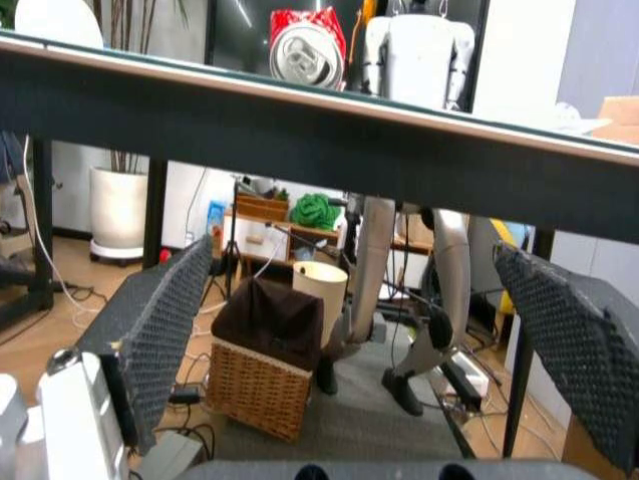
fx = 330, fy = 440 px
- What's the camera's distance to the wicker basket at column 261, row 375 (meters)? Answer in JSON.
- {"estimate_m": 0.945}
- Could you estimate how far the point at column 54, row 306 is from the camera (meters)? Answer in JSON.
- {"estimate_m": 1.637}
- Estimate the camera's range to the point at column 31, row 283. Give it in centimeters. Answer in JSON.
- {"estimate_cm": 158.1}
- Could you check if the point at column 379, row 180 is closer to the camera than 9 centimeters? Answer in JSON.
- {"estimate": false}
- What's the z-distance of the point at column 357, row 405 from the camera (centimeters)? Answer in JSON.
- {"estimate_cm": 117.3}
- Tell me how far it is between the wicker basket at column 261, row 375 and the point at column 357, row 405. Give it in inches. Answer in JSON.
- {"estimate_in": 16.3}
